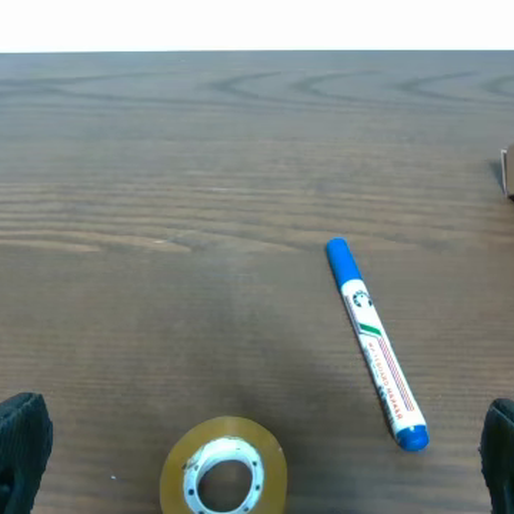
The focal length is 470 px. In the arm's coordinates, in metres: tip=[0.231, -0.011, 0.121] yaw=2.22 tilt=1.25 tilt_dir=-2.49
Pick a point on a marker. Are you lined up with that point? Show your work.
Marker: at (399, 404)
Going straight down, the gripper lands: below the picture
Offset right in the picture ≈ 0.069 m
Offset up in the picture ≈ 0.069 m
Picture right, in the arm's axes = (cos(yaw), sin(yaw)) = (cos(2.22), sin(2.22)) = (-0.605, 0.797)
Picture up, in the arm's axes = (-sin(yaw), cos(yaw)) = (-0.797, -0.605)
Move = offset right * picture right + offset up * picture up = 0.069 * (-0.605, 0.797) + 0.069 * (-0.797, -0.605) = (-0.097, 0.013) m
Target = tip + move = (0.231, -0.011) + (-0.097, 0.013) = (0.134, 0.002) m
Distance to move = sqrt((-0.097)^2 + 0.013^2) = 0.098 m
Lined up (within 0.02 m)? 0.098 >= 0.02, so no
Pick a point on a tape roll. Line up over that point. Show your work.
Tape roll: at (227, 437)
Going straight down, the gripper lands: below the picture
Offset right in the picture ≈ -0.015 m
Offset up in the picture ≈ 0.051 m
Picture right, in the arm's axes = (cos(yaw), sin(yaw)) = (cos(2.22), sin(2.22)) = (-0.605, 0.797)
Picture up, in the arm's axes = (-sin(yaw), cos(yaw)) = (-0.797, -0.605)
Move = offset right * picture right + offset up * picture up = -0.015 * (-0.605, 0.797) + 0.051 * (-0.797, -0.605) = (-0.032, -0.043) m
Target = tip + move = (0.231, -0.011) + (-0.032, -0.043) = (0.199, -0.054) m
Distance to move = sqrt((-0.032)^2 + (-0.043)^2) = 0.054 m
Lined up before the move (within 0.02 m)? 0.054 >= 0.02, so no
